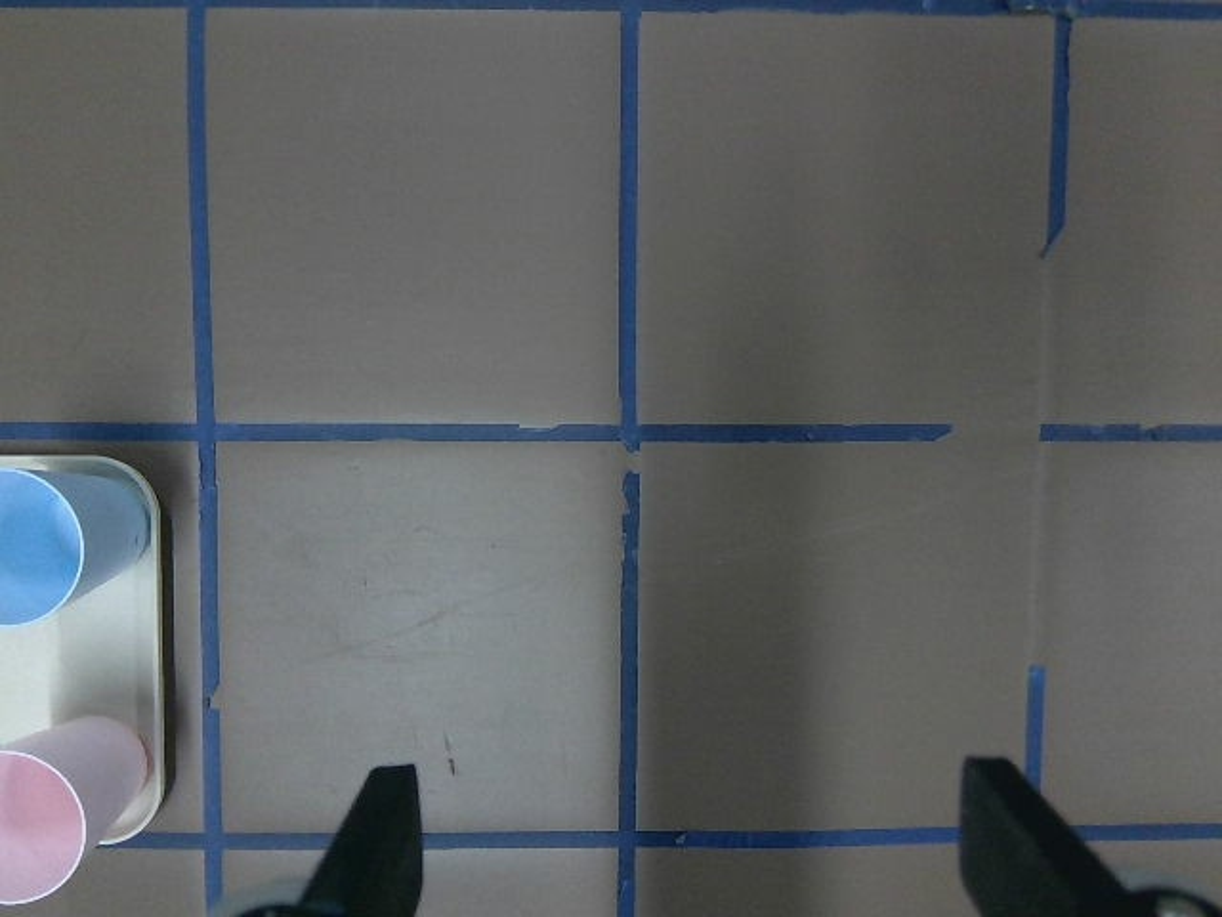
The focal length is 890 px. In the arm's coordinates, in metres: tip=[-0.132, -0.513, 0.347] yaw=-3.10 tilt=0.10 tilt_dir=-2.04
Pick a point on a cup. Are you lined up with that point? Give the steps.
Cup: at (69, 778)
Going straight down, the gripper lands at: (614, 544)
Gap right in the image: about -0.265 m
Gap up in the image: about -0.097 m
Image right, in the arm's axes = (cos(yaw), sin(yaw)) = (cos(-3.10), sin(-3.10)) = (-0.999, -0.042)
Image up, in the arm's axes = (-sin(yaw), cos(yaw)) = (0.042, -0.999)
Move = gap right * image right + gap up * image up = -0.265 * (-0.999, -0.042) + (-0.097) * (0.042, -0.999) = (0.261, 0.108) m
Goal = tip + move = (-0.132, -0.513) + (0.261, 0.108) = (0.129, -0.405) m
Length of the move = sqrt(0.261^2 + 0.108^2) = 0.282 m
Lined up (within 0.02 m)? 0.282 >= 0.02, so no
